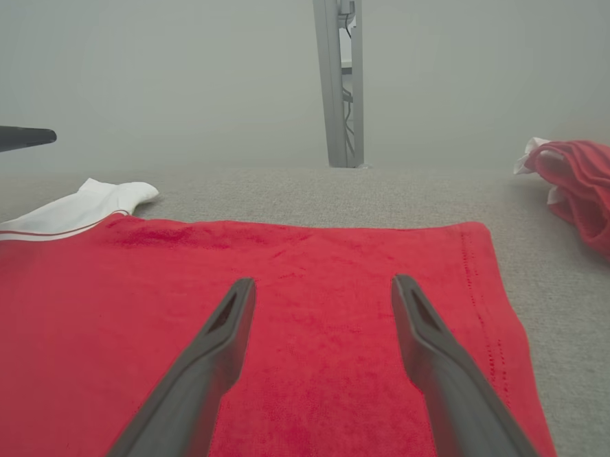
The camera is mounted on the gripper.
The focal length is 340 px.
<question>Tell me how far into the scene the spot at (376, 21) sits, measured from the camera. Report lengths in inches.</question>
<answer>It's about 19 inches away.</answer>
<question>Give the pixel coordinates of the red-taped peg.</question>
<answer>I can't spot any red-taped peg.</answer>
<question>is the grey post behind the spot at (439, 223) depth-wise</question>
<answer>yep</answer>
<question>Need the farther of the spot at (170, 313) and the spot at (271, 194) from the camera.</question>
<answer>The spot at (271, 194) is more distant.</answer>
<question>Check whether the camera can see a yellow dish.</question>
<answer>nope</answer>
